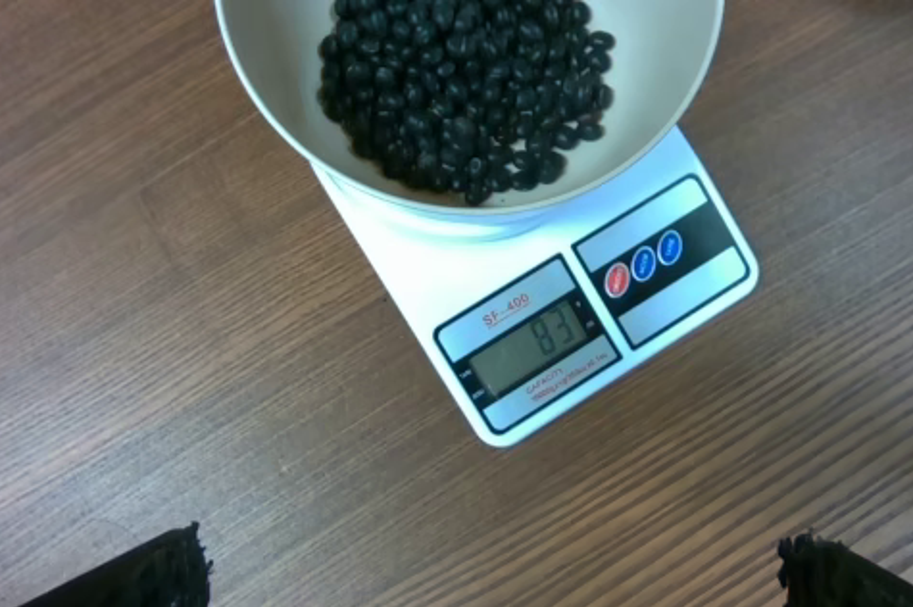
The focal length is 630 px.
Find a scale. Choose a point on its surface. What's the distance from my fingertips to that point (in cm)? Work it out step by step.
Where the fingertips would meet: pixel (505, 568), depth ≈ 9.5 cm
Scale: pixel (541, 308), depth ≈ 27.8 cm
Forward = object depth - fingertip depth = 27.8 - 9.5 = 18.3 cm
Right of the fingertips ≈ 1.4 cm
Down from the fingertips ≈ -5.1 cm
Total distance = sqrt(forward^2 + right^2 + down^2) = sqrt(18.3^2 + 1.4^2 + (-5.1)^2) = 19.0 cm
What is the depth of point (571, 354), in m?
0.281
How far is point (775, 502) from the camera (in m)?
0.299
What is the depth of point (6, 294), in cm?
28.6
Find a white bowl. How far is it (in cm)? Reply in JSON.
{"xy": [666, 29], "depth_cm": 23.8}
